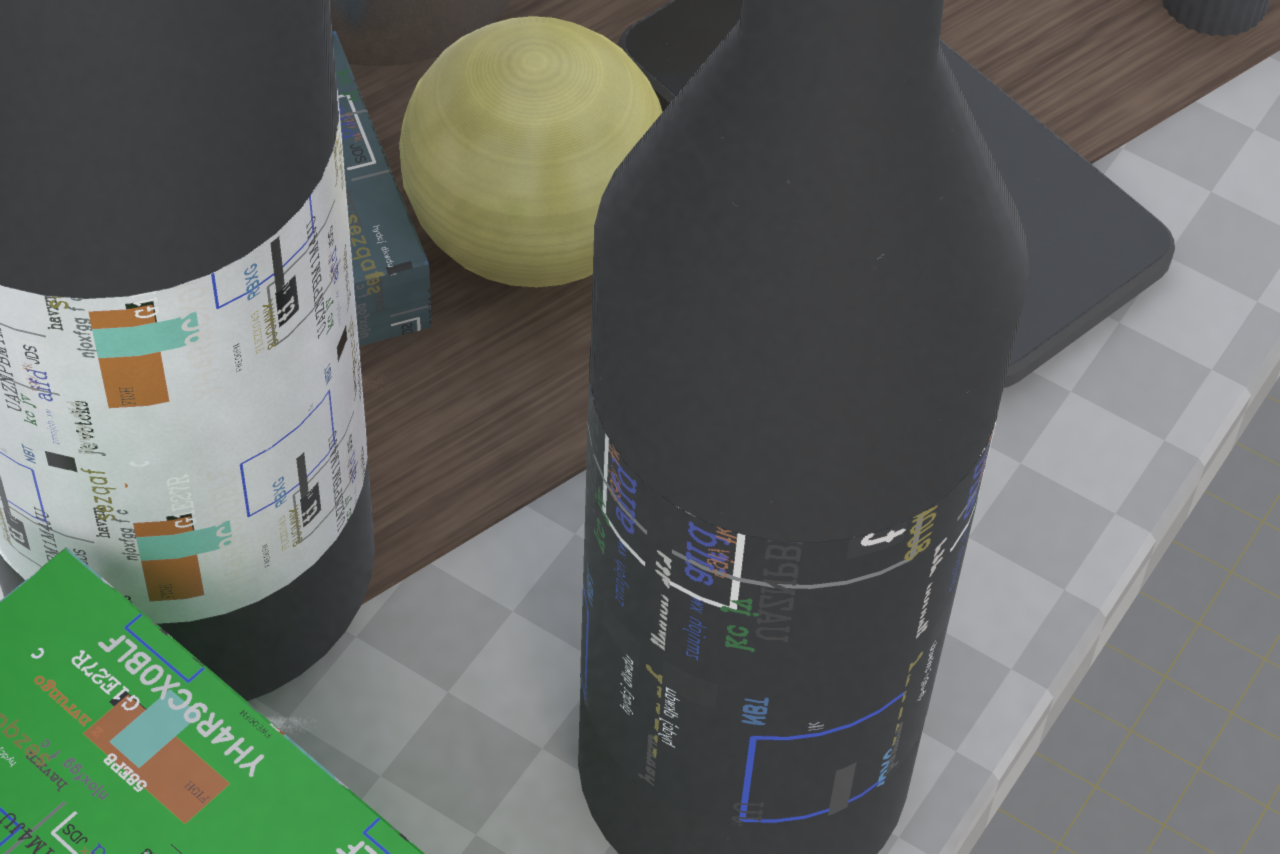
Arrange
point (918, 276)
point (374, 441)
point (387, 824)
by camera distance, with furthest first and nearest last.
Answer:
point (374, 441)
point (387, 824)
point (918, 276)

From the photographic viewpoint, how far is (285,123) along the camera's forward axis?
0.51 meters

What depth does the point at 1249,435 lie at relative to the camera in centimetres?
148.2

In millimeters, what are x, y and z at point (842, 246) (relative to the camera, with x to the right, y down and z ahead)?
(32, -29, 450)

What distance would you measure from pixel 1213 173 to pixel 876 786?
0.769 ft

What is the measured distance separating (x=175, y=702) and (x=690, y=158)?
6.74 inches

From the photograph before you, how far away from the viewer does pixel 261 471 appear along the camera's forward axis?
1.891 ft

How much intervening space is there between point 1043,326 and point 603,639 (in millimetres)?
188

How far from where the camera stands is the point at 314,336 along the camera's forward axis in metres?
0.56

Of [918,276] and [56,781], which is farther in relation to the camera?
[56,781]

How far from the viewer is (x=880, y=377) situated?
1.523ft

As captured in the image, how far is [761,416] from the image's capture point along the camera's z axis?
46.8 centimetres

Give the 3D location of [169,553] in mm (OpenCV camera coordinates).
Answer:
(-98, 26, 586)

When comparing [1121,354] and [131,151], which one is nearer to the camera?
[131,151]

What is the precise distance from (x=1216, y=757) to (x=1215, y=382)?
0.70 meters

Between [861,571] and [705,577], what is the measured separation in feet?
0.09

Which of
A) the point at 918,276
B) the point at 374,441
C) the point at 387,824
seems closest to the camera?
the point at 918,276

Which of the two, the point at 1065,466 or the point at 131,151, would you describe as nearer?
the point at 131,151

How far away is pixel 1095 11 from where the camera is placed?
777 millimetres

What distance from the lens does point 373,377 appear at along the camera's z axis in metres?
0.70

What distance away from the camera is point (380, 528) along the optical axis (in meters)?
0.67

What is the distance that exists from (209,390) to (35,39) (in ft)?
0.34

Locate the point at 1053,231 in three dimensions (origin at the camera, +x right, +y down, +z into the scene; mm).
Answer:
(106, -50, 720)
